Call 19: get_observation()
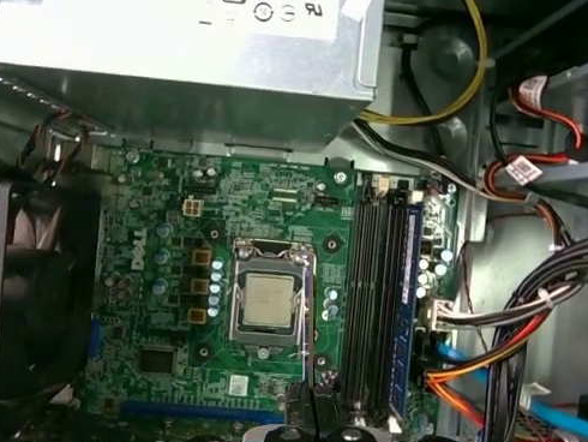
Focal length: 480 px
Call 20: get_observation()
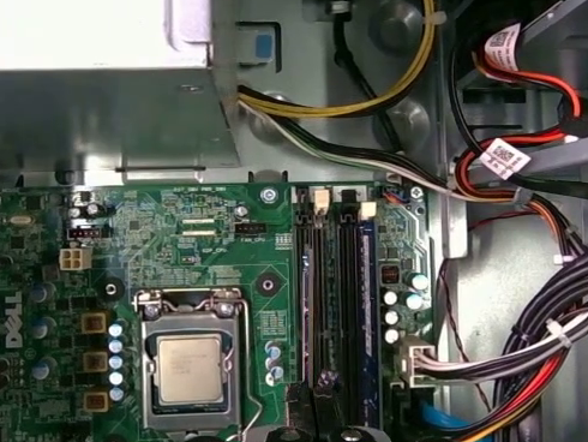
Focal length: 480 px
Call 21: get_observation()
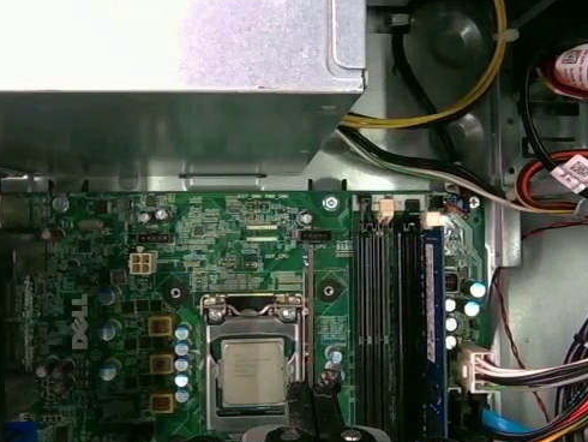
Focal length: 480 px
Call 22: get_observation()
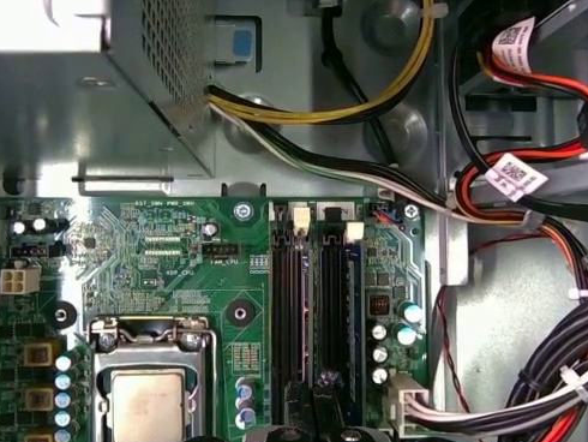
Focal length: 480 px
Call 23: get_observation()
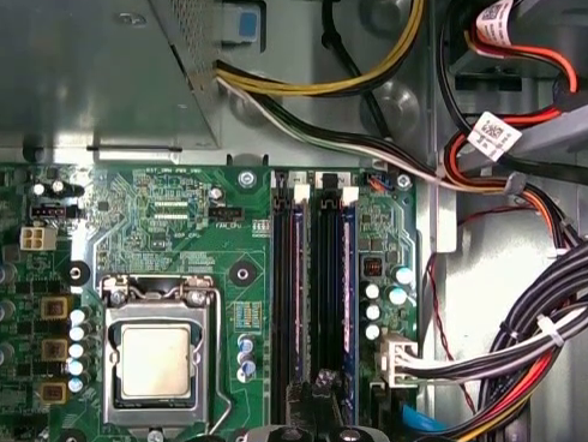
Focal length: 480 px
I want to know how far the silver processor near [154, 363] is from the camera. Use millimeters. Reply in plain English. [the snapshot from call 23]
That's 208 millimetres.
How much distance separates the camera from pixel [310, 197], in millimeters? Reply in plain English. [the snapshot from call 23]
Roughly 220 millimetres from the viewpoint.
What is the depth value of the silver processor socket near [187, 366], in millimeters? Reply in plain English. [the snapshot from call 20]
Around 222 millimetres.
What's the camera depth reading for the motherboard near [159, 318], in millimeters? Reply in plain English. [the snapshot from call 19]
299 millimetres or so.
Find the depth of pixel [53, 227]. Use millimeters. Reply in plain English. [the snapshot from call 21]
Depth: 228 millimetres.
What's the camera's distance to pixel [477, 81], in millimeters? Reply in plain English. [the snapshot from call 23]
It's 234 millimetres away.
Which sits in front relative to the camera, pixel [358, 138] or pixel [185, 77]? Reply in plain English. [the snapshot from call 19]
Should be pixel [185, 77].
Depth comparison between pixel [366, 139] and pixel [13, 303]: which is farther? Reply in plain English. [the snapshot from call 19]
The farther one is pixel [366, 139].
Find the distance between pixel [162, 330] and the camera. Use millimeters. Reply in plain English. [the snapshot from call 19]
I'd estimate 299 millimetres.
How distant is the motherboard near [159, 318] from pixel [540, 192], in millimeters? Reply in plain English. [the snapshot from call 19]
That's roughly 233 millimetres.
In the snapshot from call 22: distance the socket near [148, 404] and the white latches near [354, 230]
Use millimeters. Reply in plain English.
Close to 110 millimetres.
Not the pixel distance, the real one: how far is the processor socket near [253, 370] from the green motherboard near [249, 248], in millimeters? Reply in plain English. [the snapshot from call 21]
Approximately 59 millimetres.
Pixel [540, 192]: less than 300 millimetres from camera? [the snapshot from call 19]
Yep
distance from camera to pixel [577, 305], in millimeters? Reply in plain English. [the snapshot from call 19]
The camera is 338 millimetres from pixel [577, 305].
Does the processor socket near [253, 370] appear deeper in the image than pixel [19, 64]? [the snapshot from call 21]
Yep
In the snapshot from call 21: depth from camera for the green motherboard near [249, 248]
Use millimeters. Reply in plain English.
Its depth is about 235 millimetres.
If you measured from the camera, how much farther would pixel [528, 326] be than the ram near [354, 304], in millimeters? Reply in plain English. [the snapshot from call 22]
33 millimetres more distance.
